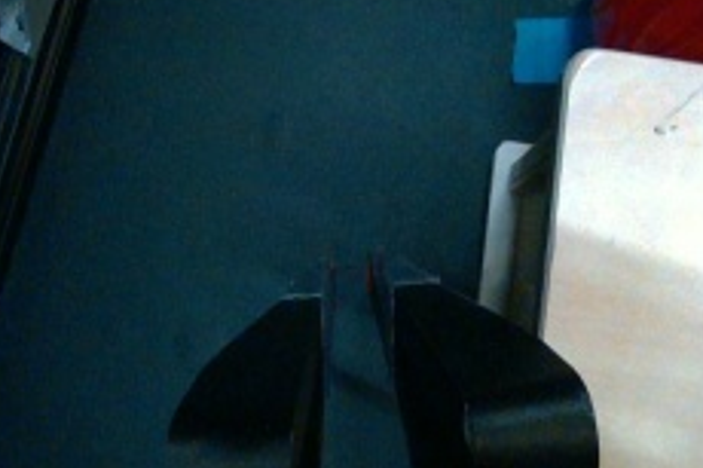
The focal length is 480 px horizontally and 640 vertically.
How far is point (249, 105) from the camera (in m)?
0.249
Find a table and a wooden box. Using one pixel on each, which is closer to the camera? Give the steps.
Table: pixel (288, 50), depth: about 24.8 cm
Wooden box: pixel (652, 264), depth: about 12.6 cm
Depths: 12.6 < 24.8
Closer to the camera: wooden box
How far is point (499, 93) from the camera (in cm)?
23.6
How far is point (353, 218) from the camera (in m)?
0.240
